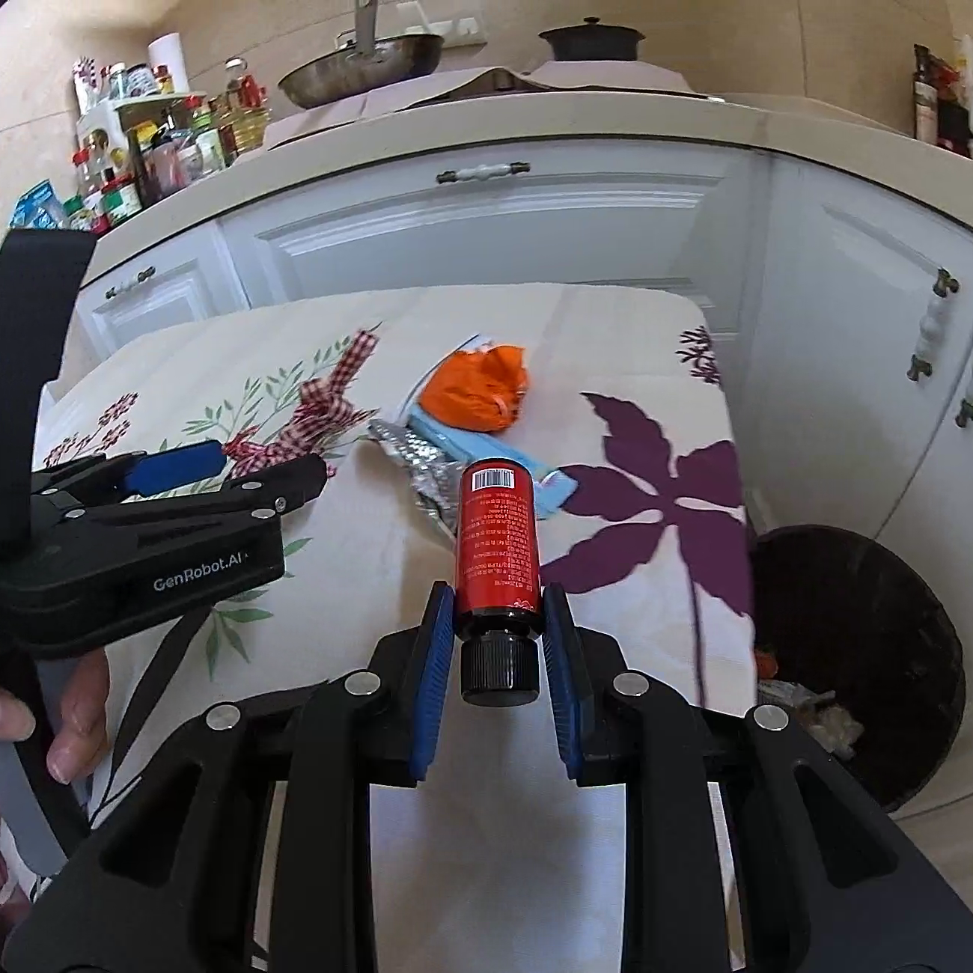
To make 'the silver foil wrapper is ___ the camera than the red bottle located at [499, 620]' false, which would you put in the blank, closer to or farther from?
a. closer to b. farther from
a
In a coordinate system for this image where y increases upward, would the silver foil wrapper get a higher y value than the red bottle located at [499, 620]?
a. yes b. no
a
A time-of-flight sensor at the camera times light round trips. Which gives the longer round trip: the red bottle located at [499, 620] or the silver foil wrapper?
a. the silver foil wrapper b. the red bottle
a
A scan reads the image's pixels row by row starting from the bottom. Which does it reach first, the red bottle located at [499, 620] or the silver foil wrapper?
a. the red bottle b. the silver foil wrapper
a
